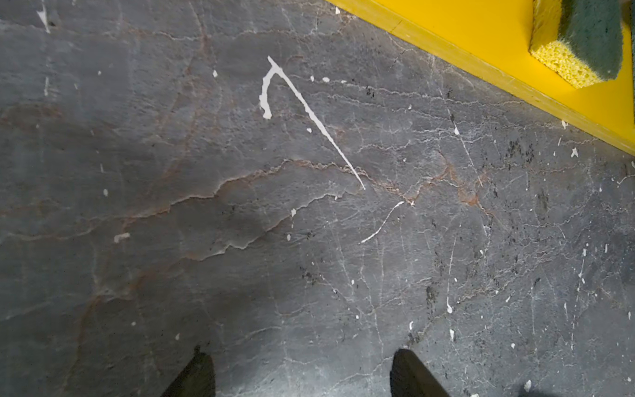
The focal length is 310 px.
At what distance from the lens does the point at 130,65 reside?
0.106 m

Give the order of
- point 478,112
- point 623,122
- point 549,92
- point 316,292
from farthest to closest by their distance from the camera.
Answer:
point 623,122
point 549,92
point 478,112
point 316,292

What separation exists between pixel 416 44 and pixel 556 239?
167mm

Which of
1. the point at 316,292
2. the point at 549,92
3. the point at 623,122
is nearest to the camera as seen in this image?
the point at 316,292

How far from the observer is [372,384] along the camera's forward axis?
144mm

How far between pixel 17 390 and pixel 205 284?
0.186ft

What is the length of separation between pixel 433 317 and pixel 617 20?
0.770 ft

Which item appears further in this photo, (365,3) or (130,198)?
(365,3)

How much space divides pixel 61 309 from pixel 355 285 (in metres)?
0.109

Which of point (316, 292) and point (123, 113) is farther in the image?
point (316, 292)

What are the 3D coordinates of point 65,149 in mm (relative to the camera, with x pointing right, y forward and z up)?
(-80, 95, 15)

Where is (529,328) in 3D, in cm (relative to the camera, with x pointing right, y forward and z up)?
(13.5, 20.6, -7.8)

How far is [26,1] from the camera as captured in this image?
94 mm

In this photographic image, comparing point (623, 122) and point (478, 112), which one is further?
point (623, 122)

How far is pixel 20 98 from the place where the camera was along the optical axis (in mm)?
91

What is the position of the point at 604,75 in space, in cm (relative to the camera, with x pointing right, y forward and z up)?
(19.3, 22.1, 7.8)

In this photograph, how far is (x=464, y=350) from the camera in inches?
6.90

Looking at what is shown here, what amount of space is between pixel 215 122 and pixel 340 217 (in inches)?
2.60

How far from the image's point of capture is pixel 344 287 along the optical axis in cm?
14.1

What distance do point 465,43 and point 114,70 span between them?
17.6cm

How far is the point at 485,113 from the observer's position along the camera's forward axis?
0.667 ft

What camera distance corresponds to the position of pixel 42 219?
9.1 centimetres

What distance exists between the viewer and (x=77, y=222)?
0.313 feet
